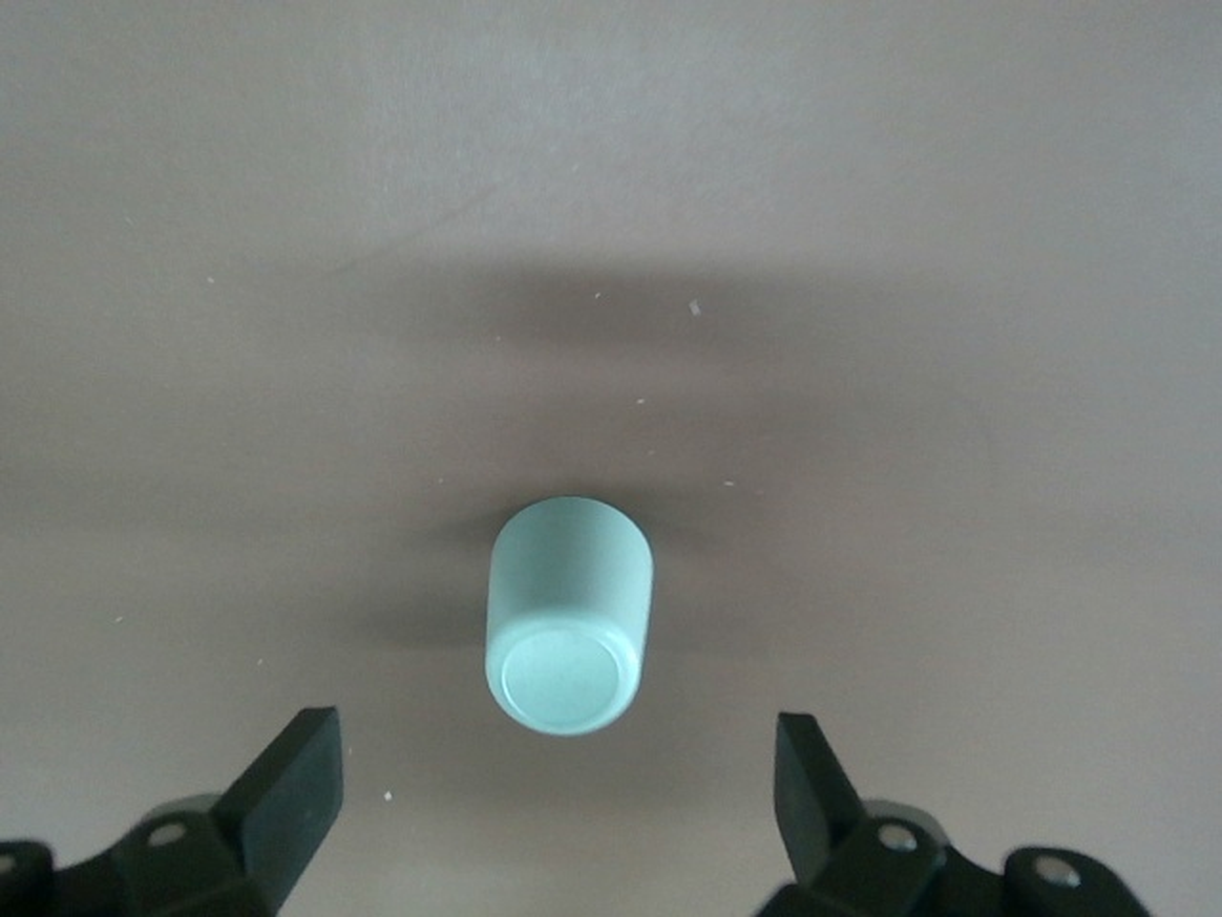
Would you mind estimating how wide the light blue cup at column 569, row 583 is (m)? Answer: 0.064
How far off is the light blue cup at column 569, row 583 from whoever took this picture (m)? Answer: 0.281
